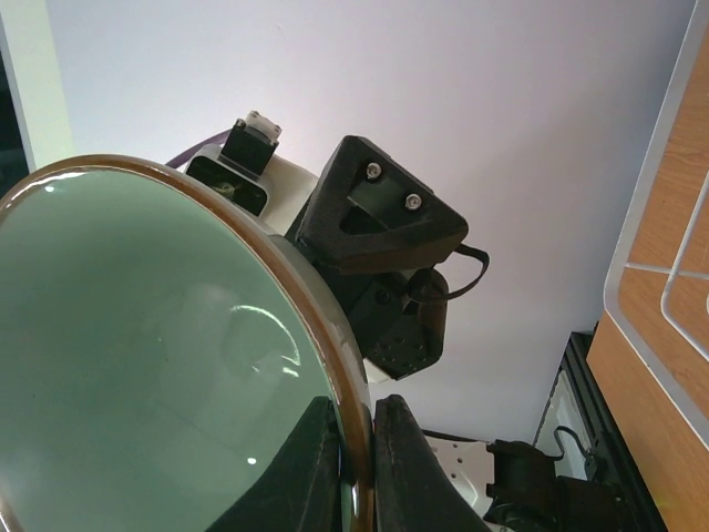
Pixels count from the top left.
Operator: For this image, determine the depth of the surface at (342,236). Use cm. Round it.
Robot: 14 centimetres
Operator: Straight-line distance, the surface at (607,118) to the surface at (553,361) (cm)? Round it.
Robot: 41 centimetres
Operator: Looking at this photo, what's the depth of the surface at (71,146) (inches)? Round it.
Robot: 32 inches
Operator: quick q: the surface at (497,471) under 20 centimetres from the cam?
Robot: no
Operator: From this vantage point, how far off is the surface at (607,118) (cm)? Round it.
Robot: 58 centimetres
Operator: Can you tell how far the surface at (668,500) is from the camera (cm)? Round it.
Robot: 40 centimetres
